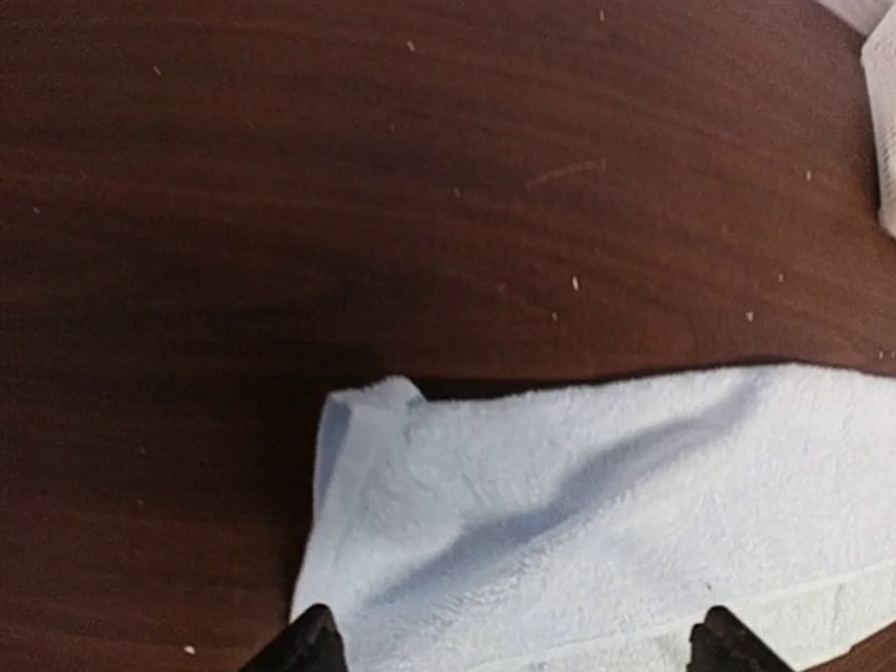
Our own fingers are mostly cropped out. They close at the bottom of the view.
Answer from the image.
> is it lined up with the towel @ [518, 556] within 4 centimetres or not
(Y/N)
N.
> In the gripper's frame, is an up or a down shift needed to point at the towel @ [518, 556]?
Down.
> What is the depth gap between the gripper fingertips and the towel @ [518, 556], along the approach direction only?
105 millimetres.
